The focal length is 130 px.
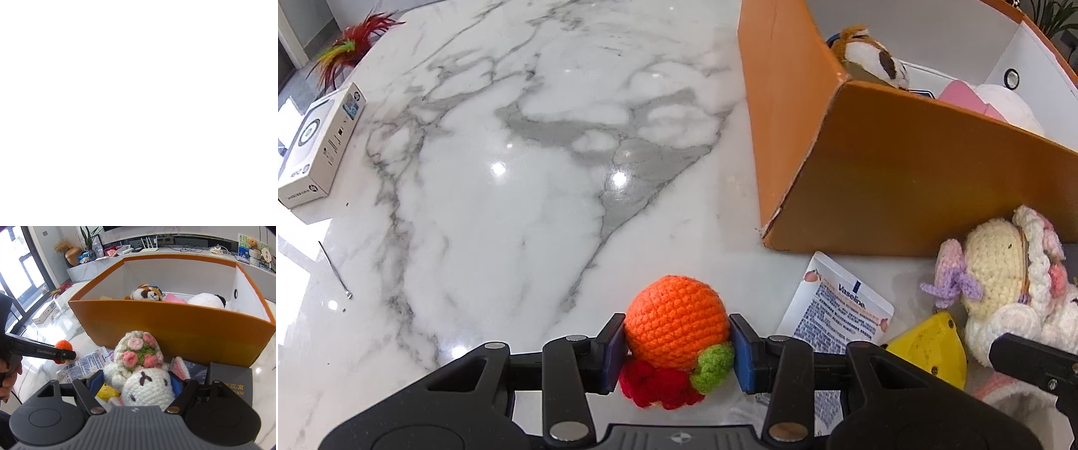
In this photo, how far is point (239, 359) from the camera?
12.9 centimetres

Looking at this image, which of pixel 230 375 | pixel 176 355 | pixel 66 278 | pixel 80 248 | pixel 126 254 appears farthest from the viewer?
pixel 66 278

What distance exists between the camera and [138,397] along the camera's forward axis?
0.10m

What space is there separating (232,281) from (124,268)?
0.928 ft

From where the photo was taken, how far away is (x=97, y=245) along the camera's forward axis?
1.51 metres

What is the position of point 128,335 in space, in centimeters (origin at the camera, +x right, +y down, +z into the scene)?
(-0.8, -0.7, 13.9)

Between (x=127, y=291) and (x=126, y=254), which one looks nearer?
(x=127, y=291)

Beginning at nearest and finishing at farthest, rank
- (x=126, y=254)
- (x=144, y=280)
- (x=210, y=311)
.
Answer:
(x=210, y=311)
(x=144, y=280)
(x=126, y=254)

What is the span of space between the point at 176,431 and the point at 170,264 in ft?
1.06

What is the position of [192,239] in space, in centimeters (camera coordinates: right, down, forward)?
(63.3, -116.7, 100.2)

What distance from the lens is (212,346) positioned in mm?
135

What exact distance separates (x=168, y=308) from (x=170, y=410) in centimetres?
9.7

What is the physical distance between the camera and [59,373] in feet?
0.68

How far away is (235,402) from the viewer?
0.168ft

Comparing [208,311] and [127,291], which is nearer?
[208,311]

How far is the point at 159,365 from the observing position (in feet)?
0.42

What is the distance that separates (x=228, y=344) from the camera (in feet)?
0.40

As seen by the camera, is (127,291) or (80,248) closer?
(127,291)

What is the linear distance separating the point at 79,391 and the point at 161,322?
109 millimetres

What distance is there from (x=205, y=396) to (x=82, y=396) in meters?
0.08

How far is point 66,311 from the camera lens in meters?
0.42

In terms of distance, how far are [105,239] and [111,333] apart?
195.5cm

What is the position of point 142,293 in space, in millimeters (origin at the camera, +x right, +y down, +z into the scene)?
(13, -100, 254)
